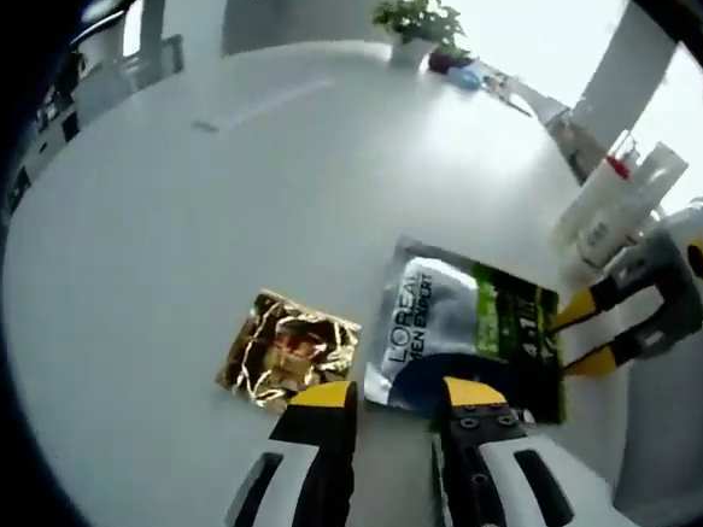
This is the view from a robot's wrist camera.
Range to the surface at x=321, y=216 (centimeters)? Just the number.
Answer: 18.9
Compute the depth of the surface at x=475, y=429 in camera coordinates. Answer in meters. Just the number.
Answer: 0.063
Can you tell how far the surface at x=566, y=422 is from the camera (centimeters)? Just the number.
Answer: 11.2
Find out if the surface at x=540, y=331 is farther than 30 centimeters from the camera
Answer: No
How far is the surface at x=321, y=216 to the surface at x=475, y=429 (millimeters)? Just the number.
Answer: 166
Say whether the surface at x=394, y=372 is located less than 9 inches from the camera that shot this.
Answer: Yes
